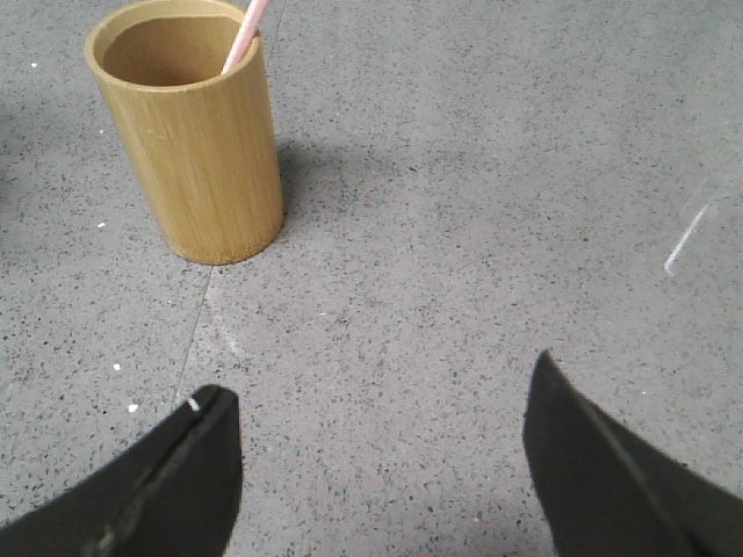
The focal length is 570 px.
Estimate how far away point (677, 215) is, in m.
0.386
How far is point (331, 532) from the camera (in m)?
0.270
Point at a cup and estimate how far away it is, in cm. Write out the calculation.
Position in the image: (194, 127)
Opposite edges: (129, 156), (268, 97)
Apparent size = √((268 − 129)² + (156 − 97)²) = 151 px
True size ≈ 7.7 cm
Distance = focal length × true size / apparent size = 570 × 7.7 / 151 = 29.1 cm
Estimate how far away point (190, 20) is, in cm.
30.2
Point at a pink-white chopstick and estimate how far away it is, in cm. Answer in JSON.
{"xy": [249, 31], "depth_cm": 27.4}
